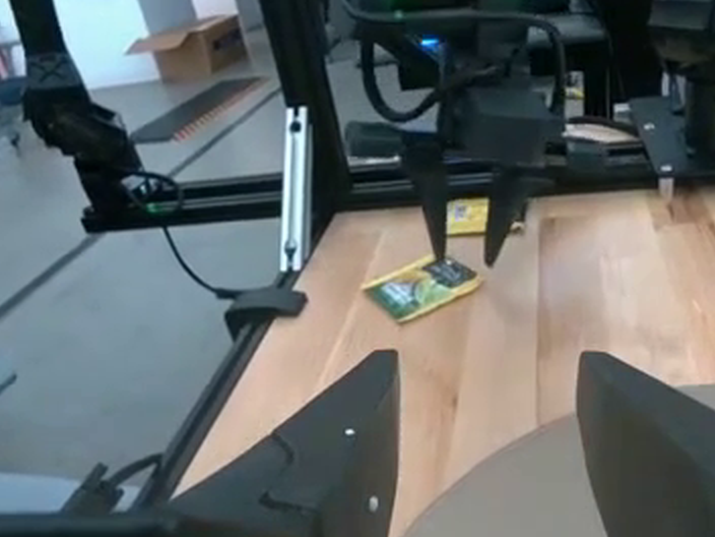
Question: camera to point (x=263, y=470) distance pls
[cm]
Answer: ~6.6 cm.

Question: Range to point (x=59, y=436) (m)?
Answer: ~1.836 m.

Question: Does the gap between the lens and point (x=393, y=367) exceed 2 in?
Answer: Yes.

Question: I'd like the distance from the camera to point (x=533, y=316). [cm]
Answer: ~43.7 cm.

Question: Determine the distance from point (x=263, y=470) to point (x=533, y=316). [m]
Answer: ~0.393 m.

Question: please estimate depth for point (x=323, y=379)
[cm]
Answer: ~42.9 cm.

